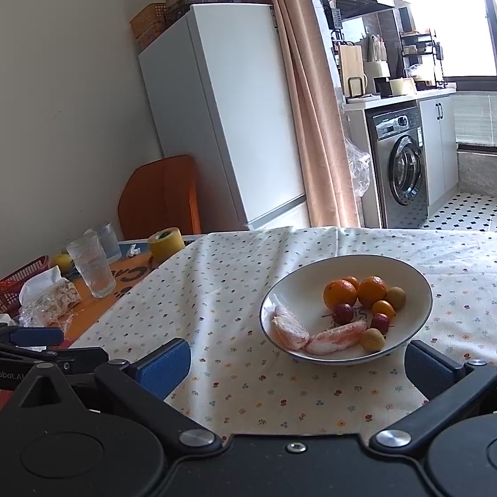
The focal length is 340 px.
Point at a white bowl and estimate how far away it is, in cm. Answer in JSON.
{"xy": [299, 291], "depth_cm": 45.6}
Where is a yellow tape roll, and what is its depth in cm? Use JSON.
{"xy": [165, 243], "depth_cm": 70.1}
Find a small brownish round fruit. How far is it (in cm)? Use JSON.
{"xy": [372, 340], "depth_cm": 33.9}
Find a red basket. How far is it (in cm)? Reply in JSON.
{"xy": [10, 300], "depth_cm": 59.3}
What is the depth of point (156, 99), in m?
1.28
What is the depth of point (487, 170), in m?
2.40
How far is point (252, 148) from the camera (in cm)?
119.0
